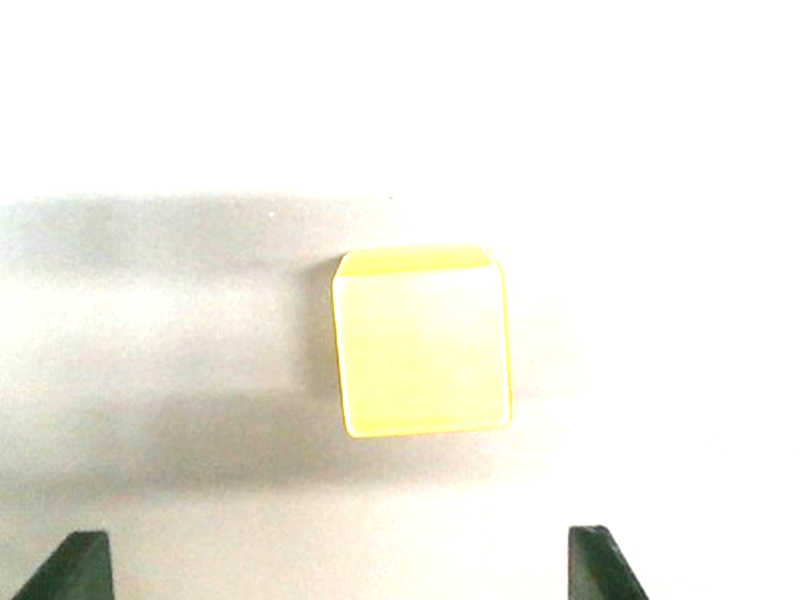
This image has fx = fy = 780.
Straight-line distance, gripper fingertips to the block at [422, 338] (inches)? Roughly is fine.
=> Approximately 3 inches
